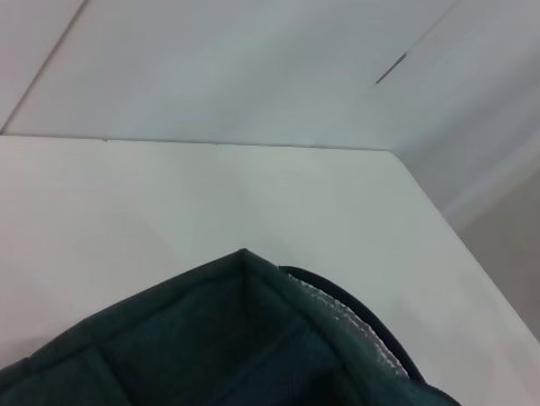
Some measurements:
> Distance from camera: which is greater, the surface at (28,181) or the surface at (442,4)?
the surface at (442,4)
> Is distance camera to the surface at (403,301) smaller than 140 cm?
yep
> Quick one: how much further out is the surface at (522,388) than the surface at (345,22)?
16 cm
